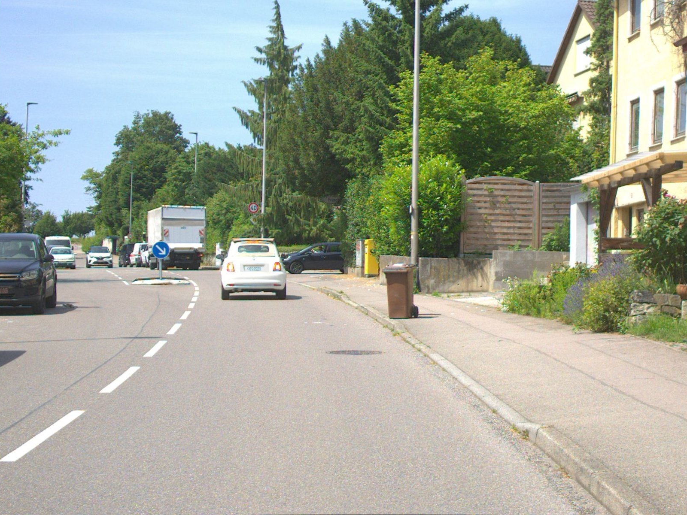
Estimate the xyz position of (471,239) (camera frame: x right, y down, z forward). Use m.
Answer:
(3.23, -0.44, 37.12)

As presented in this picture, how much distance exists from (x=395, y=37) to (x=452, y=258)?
59.4 ft

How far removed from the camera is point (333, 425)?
12052mm

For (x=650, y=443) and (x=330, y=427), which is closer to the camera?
(x=650, y=443)

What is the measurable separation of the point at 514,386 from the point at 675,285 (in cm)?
544

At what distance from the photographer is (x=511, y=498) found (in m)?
8.56

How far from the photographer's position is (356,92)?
53.6 metres

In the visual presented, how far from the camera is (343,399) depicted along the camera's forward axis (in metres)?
13.8

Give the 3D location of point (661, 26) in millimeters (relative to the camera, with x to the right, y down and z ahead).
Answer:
(6512, -4690, 30024)

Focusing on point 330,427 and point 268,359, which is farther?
point 268,359

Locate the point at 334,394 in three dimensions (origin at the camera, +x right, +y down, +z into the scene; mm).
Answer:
(-88, 1323, 14276)

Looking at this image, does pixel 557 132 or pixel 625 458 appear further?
pixel 557 132

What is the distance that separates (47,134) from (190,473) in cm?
4723

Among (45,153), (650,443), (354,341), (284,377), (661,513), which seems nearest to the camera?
(661,513)

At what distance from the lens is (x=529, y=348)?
716 inches

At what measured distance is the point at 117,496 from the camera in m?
8.76

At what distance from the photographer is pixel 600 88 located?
55.9 meters

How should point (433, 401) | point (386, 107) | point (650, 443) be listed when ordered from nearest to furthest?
point (650, 443) < point (433, 401) < point (386, 107)

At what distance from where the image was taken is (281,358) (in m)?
18.6

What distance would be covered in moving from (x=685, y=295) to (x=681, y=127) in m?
10.2

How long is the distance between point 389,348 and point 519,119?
2308cm

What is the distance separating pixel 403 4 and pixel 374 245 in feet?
28.9

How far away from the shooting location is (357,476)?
945 cm
